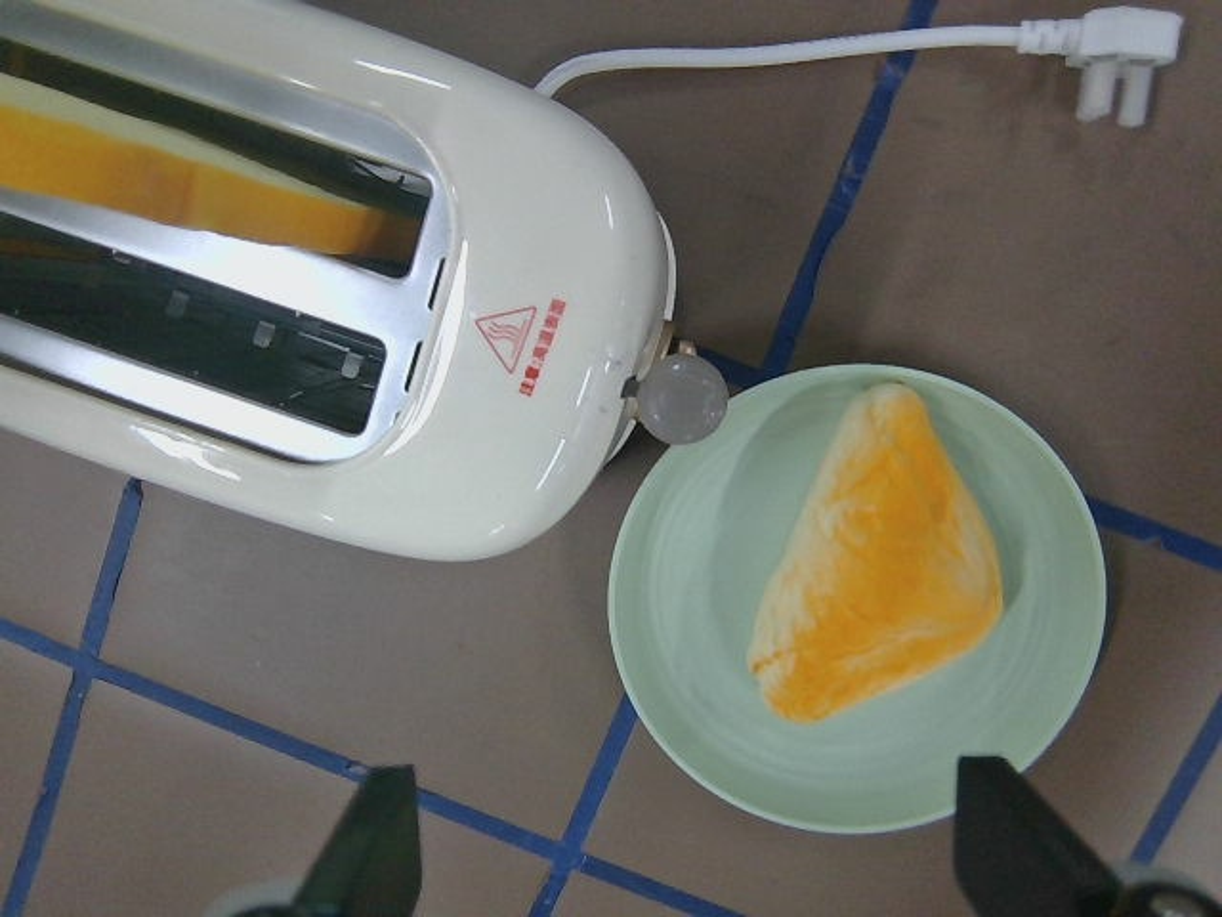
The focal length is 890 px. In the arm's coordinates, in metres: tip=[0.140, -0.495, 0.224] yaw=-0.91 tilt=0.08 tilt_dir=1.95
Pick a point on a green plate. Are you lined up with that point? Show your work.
Green plate: at (711, 520)
Where the gripper would land: (683, 547)
Offset right in the picture ≈ 0.012 m
Offset up in the picture ≈ 0.012 m
Picture right, in the arm's axes = (cos(yaw), sin(yaw)) = (cos(-0.91), sin(-0.91)) = (0.614, -0.790)
Picture up, in the arm's axes = (-sin(yaw), cos(yaw)) = (0.790, 0.614)
Move = offset right * picture right + offset up * picture up = 0.012 * (0.614, -0.790) + 0.012 * (0.790, 0.614) = (0.017, -0.002) m
Goal = tip + move = (0.140, -0.495) + (0.017, -0.002) = (0.157, -0.497) m
Length of the move = sqrt(0.017^2 + (-0.002)^2) = 0.017 m
Lined up (within 0.02 m)? 0.017 < 0.02, so yes
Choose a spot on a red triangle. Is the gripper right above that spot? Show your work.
Red triangle: at (506, 329)
Where the gripper would land: (683, 547)
Offset right in the picture ≈ -0.041 m
Offset up in the picture ≈ 0.085 m
Picture right, in the arm's axes = (cos(yaw), sin(yaw)) = (cos(-0.91), sin(-0.91)) = (0.614, -0.790)
Picture up, in the arm's axes = (-sin(yaw), cos(yaw)) = (0.790, 0.614)
Move = offset right * picture right + offset up * picture up = -0.041 * (0.614, -0.790) + 0.085 * (0.790, 0.614) = (0.042, 0.085) m
Goal = tip + move = (0.140, -0.495) + (0.042, 0.085) = (0.182, -0.410) m
Length of the move = sqrt(0.042^2 + 0.085^2) = 0.095 m
Lined up (within 0.02 m)? 0.095 >= 0.02, so no
